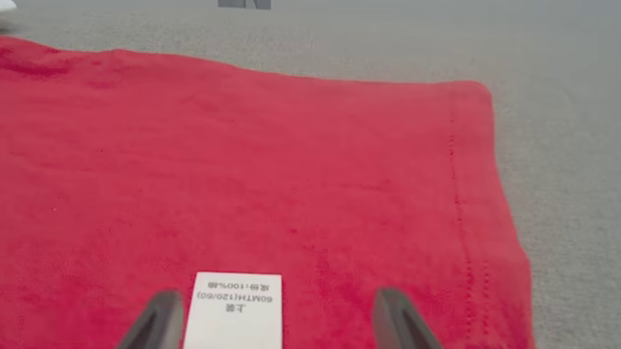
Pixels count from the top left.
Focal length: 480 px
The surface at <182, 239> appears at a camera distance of 15.0 cm.
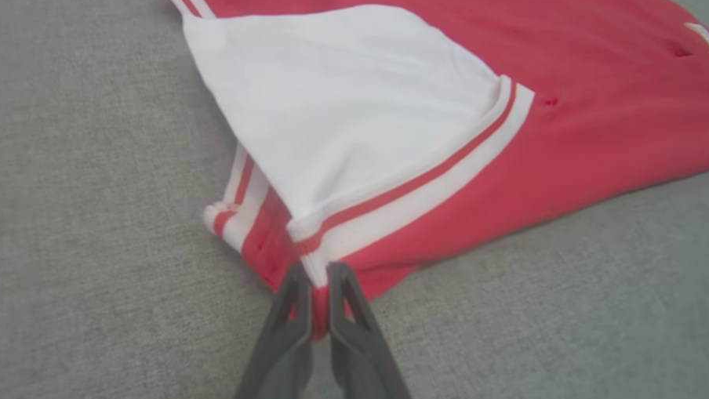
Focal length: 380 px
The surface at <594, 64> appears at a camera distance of 24.0 cm.
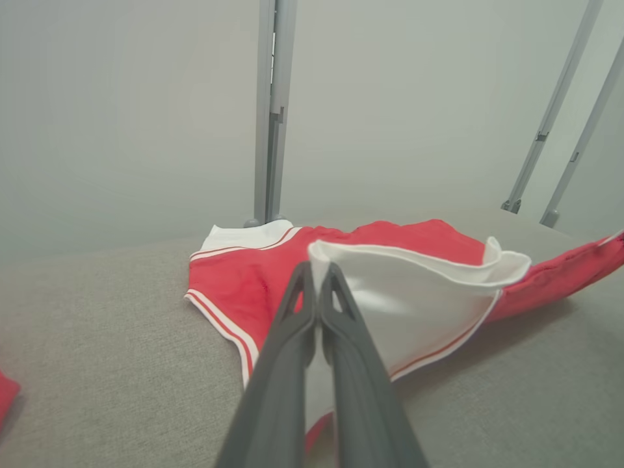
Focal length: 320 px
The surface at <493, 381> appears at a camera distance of 25.2 cm.
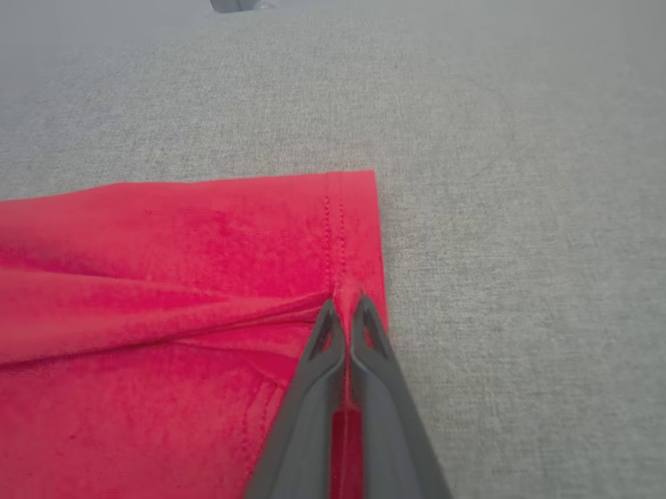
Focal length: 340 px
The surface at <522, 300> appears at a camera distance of 10.4 cm.
